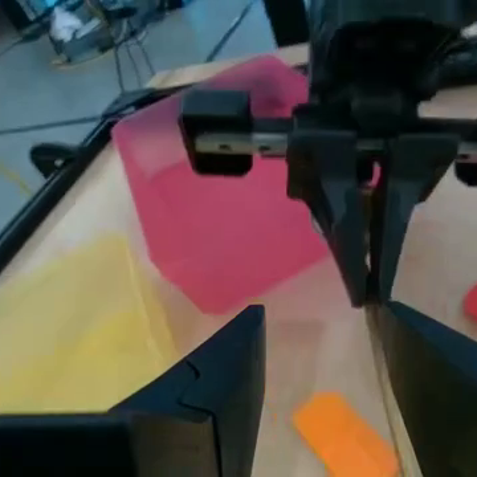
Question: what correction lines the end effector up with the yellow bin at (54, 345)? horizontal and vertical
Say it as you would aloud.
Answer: left nineteen centimetres, down thirteen centimetres

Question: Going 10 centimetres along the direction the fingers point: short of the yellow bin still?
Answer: yes

